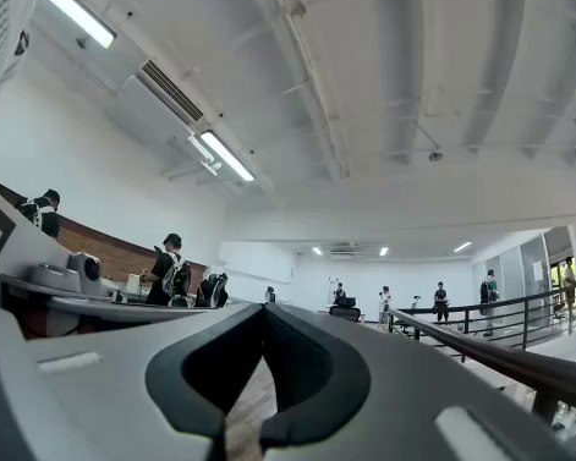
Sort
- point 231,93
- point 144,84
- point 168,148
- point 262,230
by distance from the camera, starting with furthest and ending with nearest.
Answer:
point 262,230 > point 168,148 > point 231,93 > point 144,84

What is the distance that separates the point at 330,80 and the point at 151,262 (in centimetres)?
375.1

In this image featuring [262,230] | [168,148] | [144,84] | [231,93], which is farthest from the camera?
[262,230]

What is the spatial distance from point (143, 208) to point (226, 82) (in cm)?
228.3

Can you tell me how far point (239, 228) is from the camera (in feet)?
12.817

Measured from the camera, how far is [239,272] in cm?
452.9

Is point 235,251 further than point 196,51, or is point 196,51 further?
point 235,251

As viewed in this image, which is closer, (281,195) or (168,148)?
(168,148)

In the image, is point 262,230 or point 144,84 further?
point 262,230

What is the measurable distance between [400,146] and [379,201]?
0.981 metres

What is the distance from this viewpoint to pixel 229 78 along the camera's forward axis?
163.7cm

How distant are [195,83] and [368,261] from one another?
20.742 feet

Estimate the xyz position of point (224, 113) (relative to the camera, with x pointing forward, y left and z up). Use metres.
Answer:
(2.090, 0.837, 1.598)

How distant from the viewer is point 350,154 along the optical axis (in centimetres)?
290.3

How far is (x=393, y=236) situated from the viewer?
2.847 m

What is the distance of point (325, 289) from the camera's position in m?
5.763

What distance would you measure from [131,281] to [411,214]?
4.207m

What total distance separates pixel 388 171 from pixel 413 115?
1157mm

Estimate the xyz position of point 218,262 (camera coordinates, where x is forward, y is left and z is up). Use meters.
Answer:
(3.964, 1.577, -0.747)

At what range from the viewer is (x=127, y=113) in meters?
1.698

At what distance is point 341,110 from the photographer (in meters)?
2.045

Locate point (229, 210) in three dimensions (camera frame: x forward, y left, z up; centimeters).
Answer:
(414.2, 138.3, 45.6)

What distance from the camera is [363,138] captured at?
2578mm
